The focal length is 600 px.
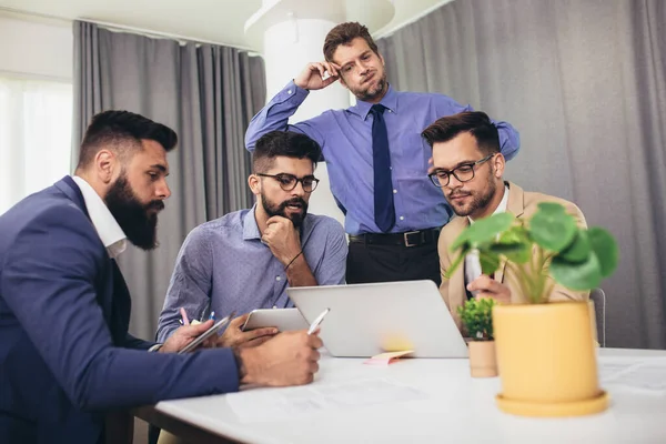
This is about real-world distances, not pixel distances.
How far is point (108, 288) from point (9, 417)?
306mm

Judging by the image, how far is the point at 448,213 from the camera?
2559mm

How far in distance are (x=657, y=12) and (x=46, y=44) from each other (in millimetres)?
3729

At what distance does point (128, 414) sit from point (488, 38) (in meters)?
3.32

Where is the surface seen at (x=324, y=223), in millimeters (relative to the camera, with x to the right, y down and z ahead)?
(-33, 7, 2355)

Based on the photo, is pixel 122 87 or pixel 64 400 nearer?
pixel 64 400

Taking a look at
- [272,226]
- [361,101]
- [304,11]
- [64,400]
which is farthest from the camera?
[304,11]

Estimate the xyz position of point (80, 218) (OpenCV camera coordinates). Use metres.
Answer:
(-0.50, -0.01, 1.18)

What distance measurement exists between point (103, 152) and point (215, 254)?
0.78 m

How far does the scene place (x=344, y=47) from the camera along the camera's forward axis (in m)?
2.46

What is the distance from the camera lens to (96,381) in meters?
1.02

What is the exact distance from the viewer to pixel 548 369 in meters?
0.77

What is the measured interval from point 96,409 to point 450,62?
354 cm

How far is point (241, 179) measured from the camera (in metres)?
4.59

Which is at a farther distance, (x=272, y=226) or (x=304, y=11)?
(x=304, y=11)

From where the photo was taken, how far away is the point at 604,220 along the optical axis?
322cm

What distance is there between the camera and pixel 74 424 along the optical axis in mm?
1164

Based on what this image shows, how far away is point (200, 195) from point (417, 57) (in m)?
1.87

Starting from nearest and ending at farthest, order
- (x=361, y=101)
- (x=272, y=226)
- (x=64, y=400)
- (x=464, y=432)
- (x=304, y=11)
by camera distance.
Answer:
(x=464, y=432), (x=64, y=400), (x=272, y=226), (x=361, y=101), (x=304, y=11)

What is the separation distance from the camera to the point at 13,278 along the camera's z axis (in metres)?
1.09

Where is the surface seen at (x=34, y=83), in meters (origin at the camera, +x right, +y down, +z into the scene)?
(-2.01, -0.93, 4.02)

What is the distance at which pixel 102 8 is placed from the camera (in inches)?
154
